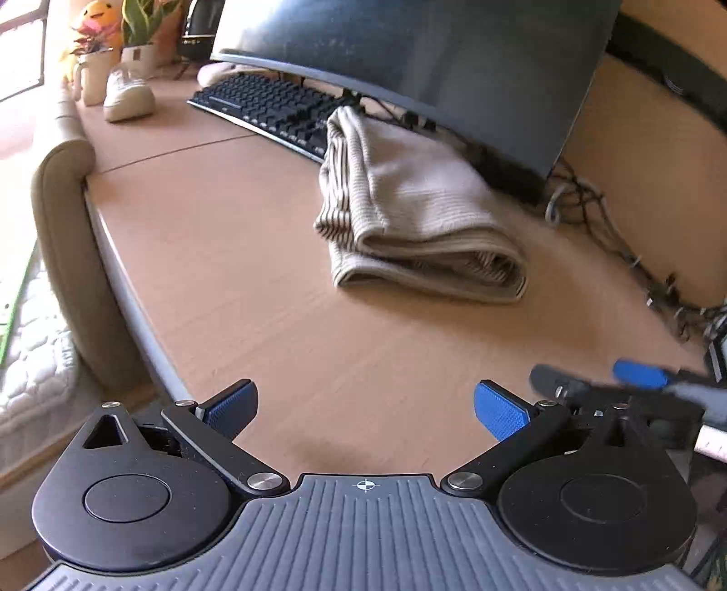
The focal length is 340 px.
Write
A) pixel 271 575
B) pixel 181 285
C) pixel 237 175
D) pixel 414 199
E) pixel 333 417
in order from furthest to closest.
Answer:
1. pixel 237 175
2. pixel 414 199
3. pixel 181 285
4. pixel 333 417
5. pixel 271 575

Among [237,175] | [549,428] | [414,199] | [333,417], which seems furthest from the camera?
[237,175]

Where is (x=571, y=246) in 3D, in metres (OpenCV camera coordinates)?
(0.294, -0.066, 0.411)

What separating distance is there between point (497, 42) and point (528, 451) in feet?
1.258

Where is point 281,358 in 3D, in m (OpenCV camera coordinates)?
(-0.047, 0.037, 0.189)

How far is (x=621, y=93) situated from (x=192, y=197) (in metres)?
0.578

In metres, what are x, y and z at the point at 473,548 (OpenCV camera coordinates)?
(0.018, 0.041, 0.041)

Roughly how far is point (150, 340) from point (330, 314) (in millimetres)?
121

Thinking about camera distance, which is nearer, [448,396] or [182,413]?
[182,413]

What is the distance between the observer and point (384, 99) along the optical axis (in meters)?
0.385

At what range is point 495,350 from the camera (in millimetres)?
232

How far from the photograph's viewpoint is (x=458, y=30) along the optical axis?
0.290m

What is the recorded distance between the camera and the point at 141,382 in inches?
21.14

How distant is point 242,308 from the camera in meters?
0.209

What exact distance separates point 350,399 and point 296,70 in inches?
19.85

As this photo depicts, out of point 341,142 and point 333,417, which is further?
point 341,142

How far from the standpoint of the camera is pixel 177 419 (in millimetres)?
78

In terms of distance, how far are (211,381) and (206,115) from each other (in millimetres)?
507

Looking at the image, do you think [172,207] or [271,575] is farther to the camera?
[172,207]

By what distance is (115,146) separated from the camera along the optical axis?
1.155 ft

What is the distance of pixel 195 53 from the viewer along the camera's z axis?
72.6cm

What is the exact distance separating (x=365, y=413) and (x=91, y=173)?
0.404m

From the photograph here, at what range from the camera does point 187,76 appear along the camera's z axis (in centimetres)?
77.4
